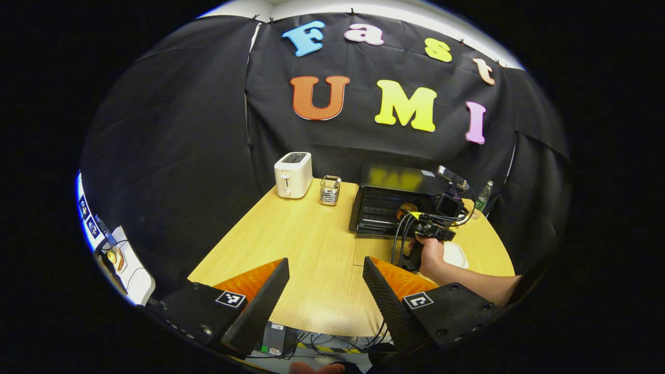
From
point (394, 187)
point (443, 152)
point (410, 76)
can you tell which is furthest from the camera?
point (443, 152)

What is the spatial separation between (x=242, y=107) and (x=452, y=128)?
1.117 metres

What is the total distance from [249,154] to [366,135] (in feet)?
2.128

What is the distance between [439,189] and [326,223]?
373 mm

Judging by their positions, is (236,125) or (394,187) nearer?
(394,187)

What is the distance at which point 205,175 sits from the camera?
0.620m

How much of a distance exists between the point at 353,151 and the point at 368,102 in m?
0.300

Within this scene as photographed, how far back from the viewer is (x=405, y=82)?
0.593 m

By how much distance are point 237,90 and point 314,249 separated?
2.939ft

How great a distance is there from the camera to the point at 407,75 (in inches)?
22.39

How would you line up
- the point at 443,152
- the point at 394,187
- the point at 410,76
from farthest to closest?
1. the point at 443,152
2. the point at 410,76
3. the point at 394,187

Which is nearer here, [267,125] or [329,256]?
[329,256]

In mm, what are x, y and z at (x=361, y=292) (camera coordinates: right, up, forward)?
(68, -265, 314)

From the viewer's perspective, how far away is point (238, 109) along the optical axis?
0.657 meters

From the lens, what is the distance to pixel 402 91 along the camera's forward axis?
2.049ft

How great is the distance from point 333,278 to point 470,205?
0.783 m

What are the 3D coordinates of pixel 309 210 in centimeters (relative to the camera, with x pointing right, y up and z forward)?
(-7.9, -7.7, 58.9)

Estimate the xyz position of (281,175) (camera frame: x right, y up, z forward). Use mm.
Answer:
(-184, 64, 583)

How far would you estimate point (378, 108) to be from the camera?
692mm

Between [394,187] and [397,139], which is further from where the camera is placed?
[397,139]

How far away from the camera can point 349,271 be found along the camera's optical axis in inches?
14.55

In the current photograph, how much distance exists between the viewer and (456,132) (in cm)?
64.8

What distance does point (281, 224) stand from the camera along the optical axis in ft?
1.663
